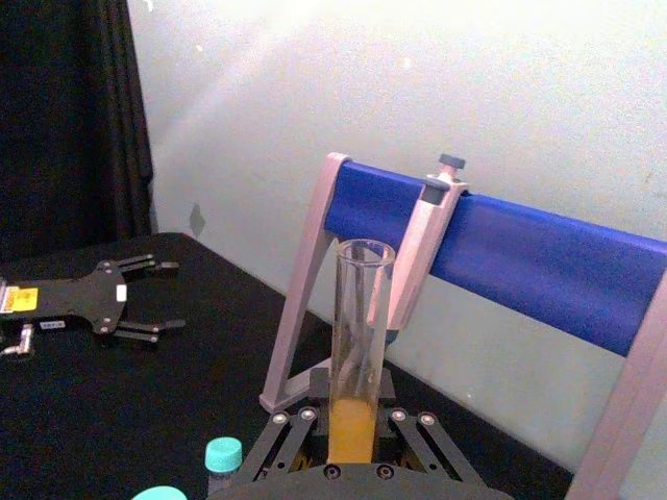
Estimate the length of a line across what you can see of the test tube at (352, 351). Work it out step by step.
Real size ≈ 1.5 cm
Endpoints: (332, 350), (382, 353)
Apparent size = √((382 − 332)² + (353 − 350)²) = 50 px
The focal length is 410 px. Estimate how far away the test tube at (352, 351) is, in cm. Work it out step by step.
Distance from the camera = focal length × real size / apparent size = 410 × 1.5 / 50 = 12.3 cm
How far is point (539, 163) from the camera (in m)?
0.362
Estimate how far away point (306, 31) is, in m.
0.521
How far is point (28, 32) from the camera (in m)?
0.760
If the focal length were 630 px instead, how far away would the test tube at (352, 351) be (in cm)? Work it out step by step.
Distance from the camera = focal length × real size / apparent size = 630 × 1.5 / 50 = 18.9 cm
